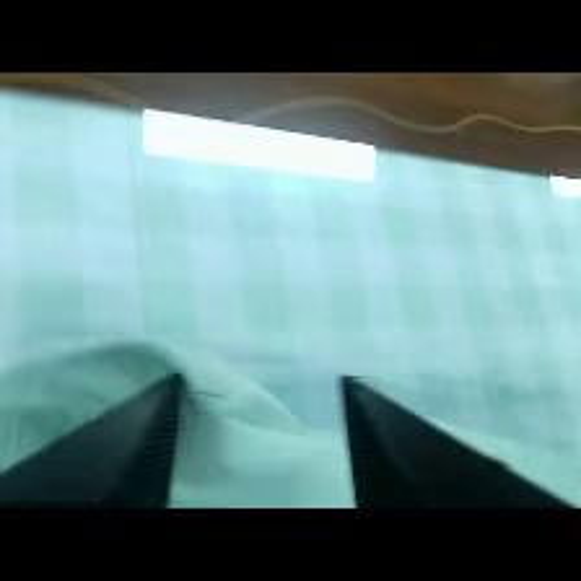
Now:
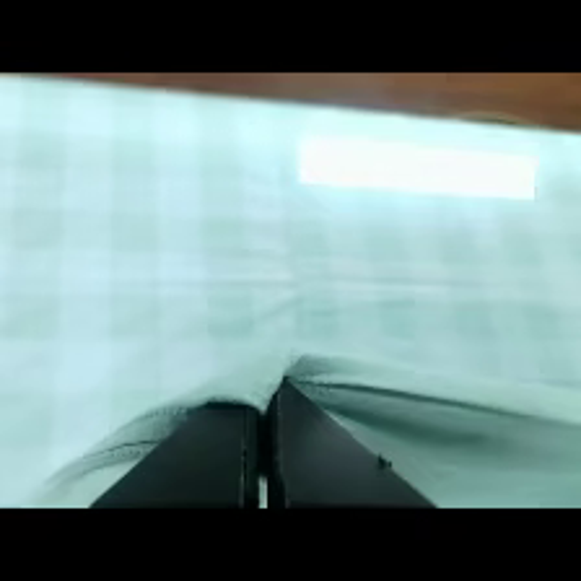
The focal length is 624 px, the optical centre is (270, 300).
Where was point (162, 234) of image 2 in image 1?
out of view
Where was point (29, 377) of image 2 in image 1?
out of view
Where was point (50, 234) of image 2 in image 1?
out of view
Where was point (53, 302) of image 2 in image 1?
out of view
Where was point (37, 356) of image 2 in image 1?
out of view
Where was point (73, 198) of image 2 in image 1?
out of view
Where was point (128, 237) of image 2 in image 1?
out of view
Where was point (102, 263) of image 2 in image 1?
out of view
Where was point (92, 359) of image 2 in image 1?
out of view
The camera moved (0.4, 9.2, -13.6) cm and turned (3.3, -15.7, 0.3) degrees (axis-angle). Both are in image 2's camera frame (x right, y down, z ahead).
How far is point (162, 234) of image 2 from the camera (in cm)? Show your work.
In image 1: out of view, so can't triangulate
Depth ≈ 52.5 cm
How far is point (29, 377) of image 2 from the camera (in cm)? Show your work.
In image 1: out of view, so can't triangulate
Depth ≈ 45.6 cm
